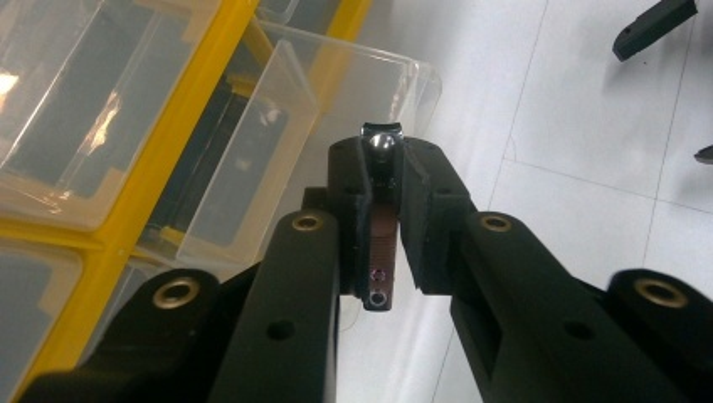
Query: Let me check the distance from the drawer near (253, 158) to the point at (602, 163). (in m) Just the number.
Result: 0.218
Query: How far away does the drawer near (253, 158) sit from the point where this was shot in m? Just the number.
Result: 0.193
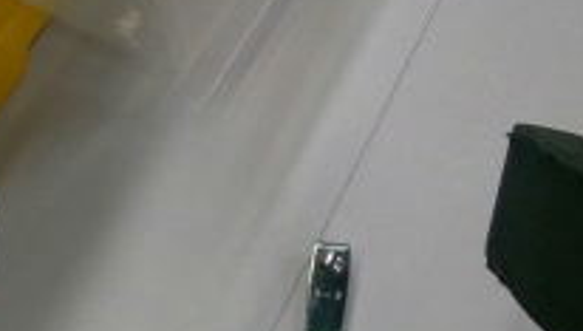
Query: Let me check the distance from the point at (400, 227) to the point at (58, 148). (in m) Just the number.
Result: 0.127
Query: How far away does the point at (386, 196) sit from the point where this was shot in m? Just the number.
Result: 0.212
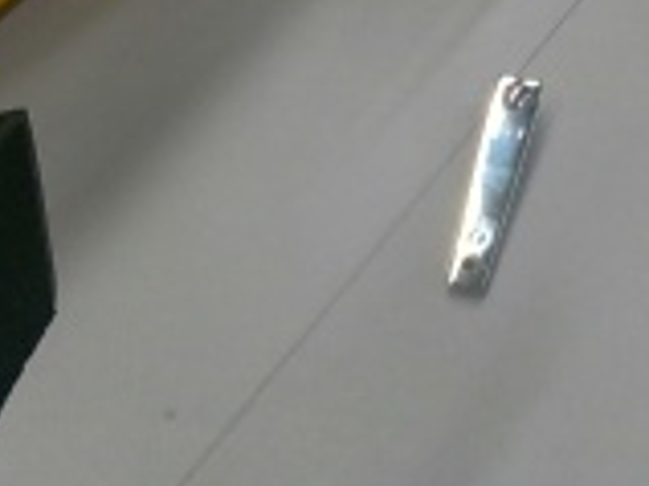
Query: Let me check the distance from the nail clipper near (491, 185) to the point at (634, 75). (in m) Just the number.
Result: 0.053
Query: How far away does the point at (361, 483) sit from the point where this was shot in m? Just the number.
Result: 0.193
